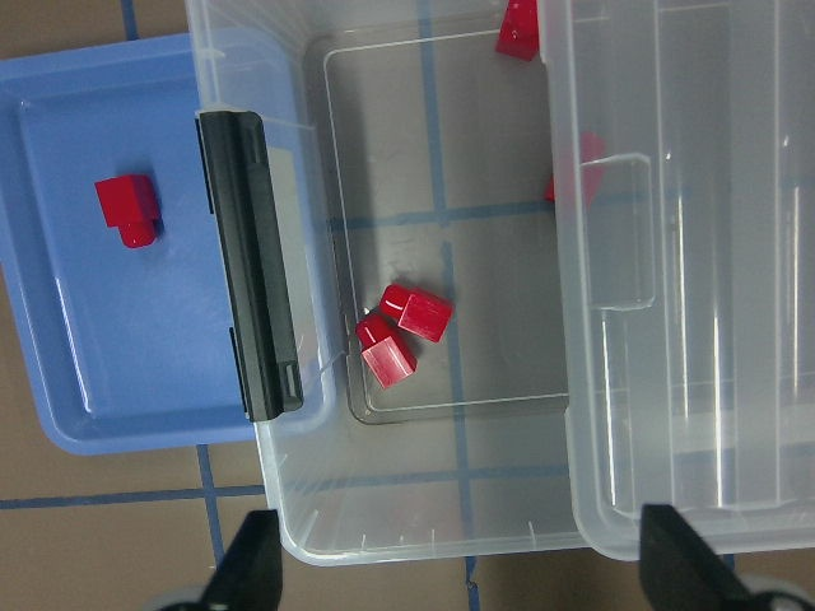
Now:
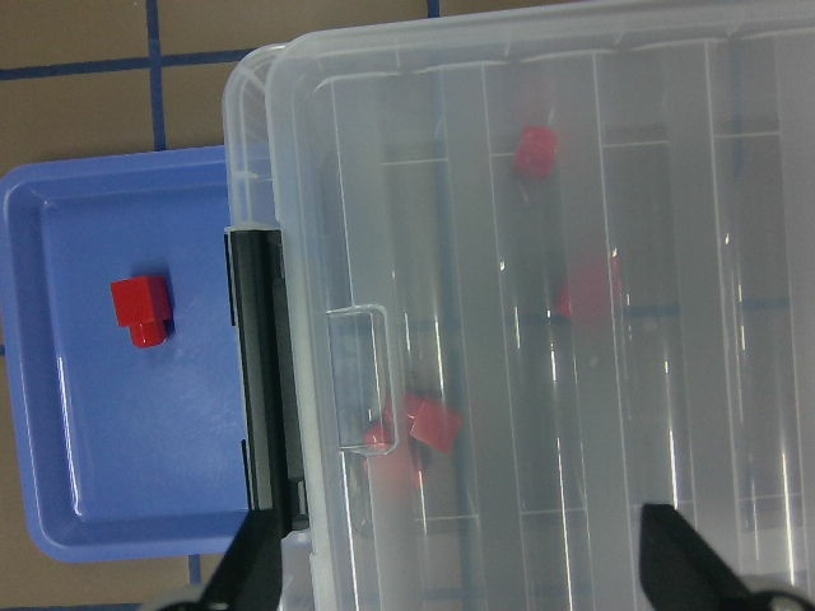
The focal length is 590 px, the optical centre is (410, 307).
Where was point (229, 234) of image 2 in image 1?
[200, 118]
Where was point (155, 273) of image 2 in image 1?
[140, 171]
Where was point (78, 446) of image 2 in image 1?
[82, 347]
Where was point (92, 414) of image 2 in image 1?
[92, 316]
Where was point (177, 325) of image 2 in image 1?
[167, 225]
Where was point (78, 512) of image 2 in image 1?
[88, 409]
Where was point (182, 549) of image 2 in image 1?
[191, 439]
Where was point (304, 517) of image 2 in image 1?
[295, 399]
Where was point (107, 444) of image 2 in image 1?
[110, 345]
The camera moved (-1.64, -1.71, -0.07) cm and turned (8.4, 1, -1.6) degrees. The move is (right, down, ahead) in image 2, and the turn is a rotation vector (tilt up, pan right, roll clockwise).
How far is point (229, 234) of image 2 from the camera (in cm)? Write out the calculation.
Same point in image 1: (200, 118)
Lens distortion: small
Without the rotation = (200, 118) rotated by (-8.4, -1, 1.6) degrees = (200, 203)
Disparity in y = 203 − 234 = -31 px
Pixels from centre = 203 − 307 = -104 px
Depth = (focal length × move down − pixels from centre × move ahead) ÷ disparity = (590 × (-1.71) − (-104) × (-0.07)) ÷ (-31) = (-1008.9 − 7.28) ÷ (-31) = -1016.18 ÷ (-31) = 32.8 cm
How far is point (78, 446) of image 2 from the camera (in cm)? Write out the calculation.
Same point in image 1: (82, 347)
Lens distortion: small
Without the rotation = (82, 347) rotated by (-8.4, -1, 1.6) degrees = (59, 427)
Disparity in x = 59 − 78 = -19 px
Pixels from centre = 59 − 410 = -351 px
Depth = (focal length × move right − pixels from centre × move ahead) ÷ disparity = (590 × (-1.64) − (-351) × (-0.07)) ÷ (-19) = (-967.6 − 24.57) ÷ (-19) = -992.17 ÷ (-19) = 52.2 cm
